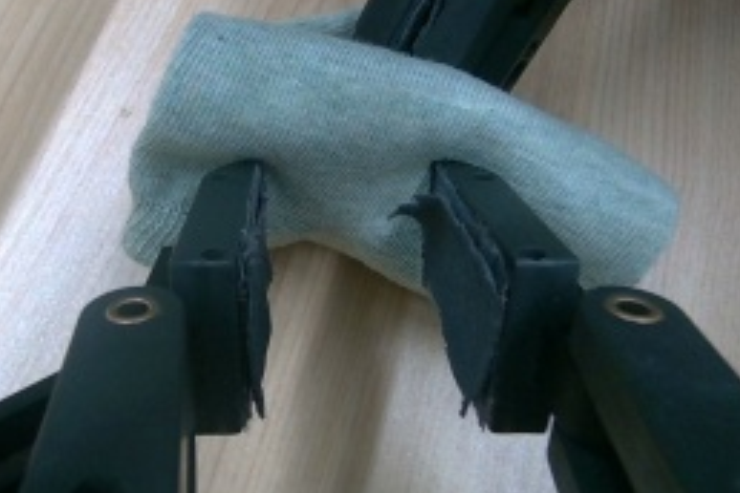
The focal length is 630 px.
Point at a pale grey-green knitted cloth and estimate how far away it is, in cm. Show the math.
Position in the image: (285, 96)
Edges: (145, 128), (661, 181)
Apparent size = √((661 − 145)² + (181 − 128)²) = 519 px
Real size ≈ 7.7 cm
Depth = focal length × real size ÷ apparent size = 630 × 7.7 ÷ 519 = 9.3 cm
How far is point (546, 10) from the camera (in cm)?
9.7
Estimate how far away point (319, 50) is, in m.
0.09
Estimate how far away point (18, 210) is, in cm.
14.1
